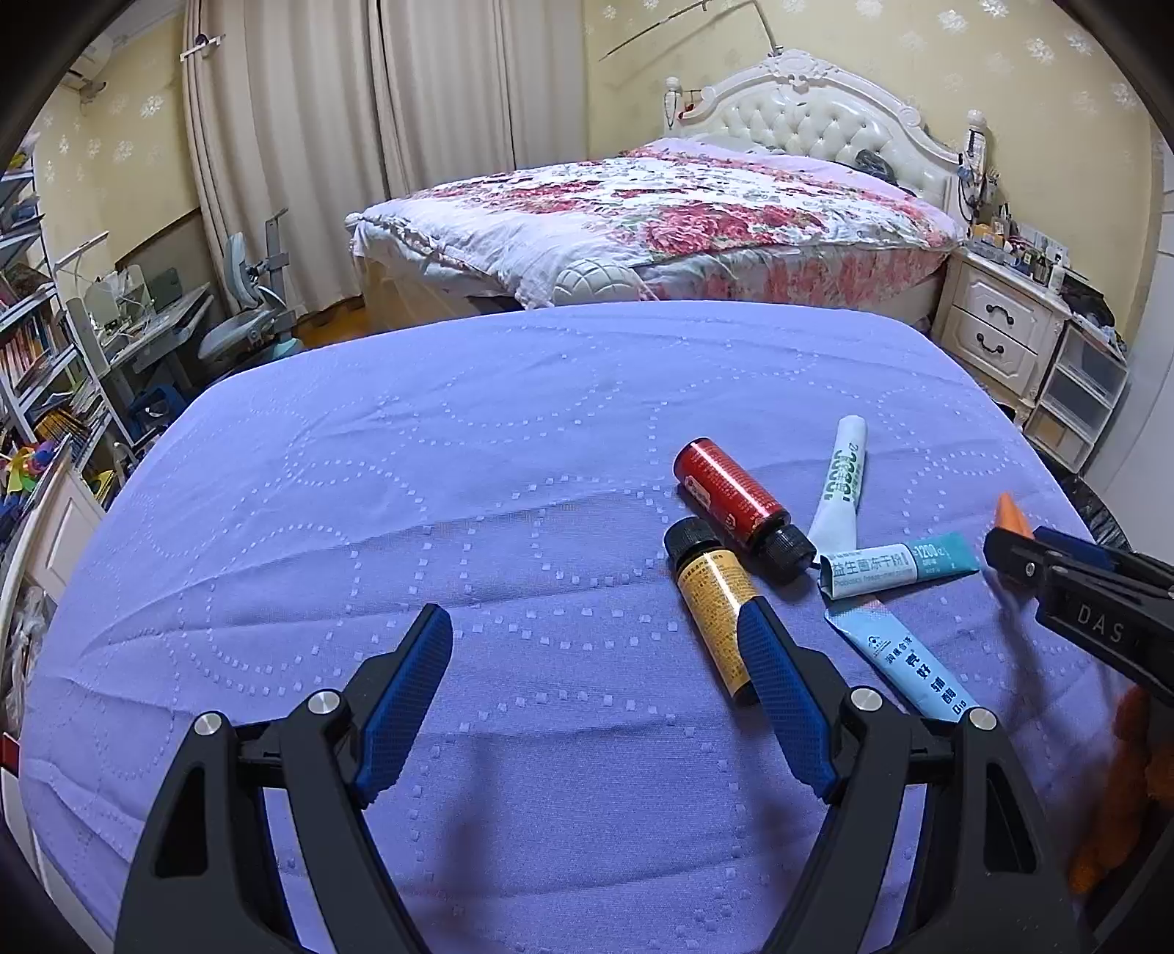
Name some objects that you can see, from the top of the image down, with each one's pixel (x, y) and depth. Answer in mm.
bed: [794, 177], 1266 mm
office chair: [257, 335], 1487 mm
red bottle: [736, 500], 173 mm
white tube: [833, 530], 173 mm
yellow bottle: [712, 583], 144 mm
bed: [580, 776], 119 mm

